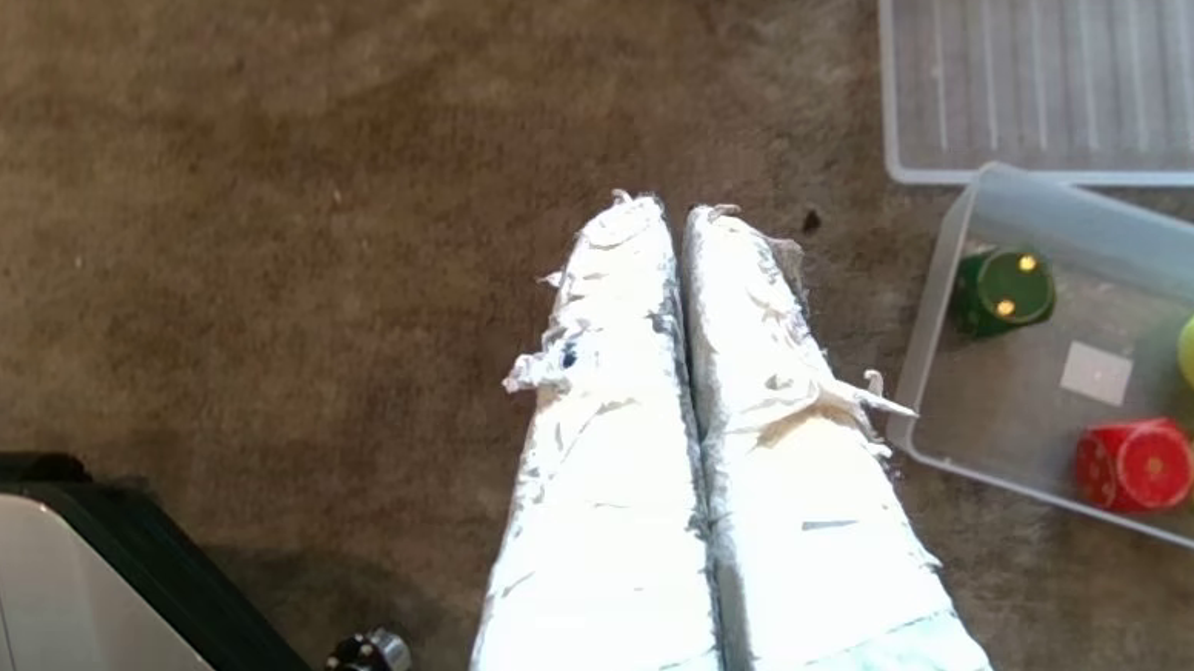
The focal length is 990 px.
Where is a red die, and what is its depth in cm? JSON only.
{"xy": [1134, 456], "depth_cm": 57.0}
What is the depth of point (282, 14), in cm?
66.3
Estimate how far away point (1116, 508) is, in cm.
57.9
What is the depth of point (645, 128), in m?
0.649
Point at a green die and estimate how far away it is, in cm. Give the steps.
Pixel: (1005, 287)
Edge pixels: (952, 304), (1051, 277)
Size in the image = √((1051 − 952)² + (304 − 277)²) = 103 px
Real size ≈ 5.8 cm
Depth = focal length × real size ÷ size in the image = 990 × 5.8 ÷ 103 = 55.7 cm
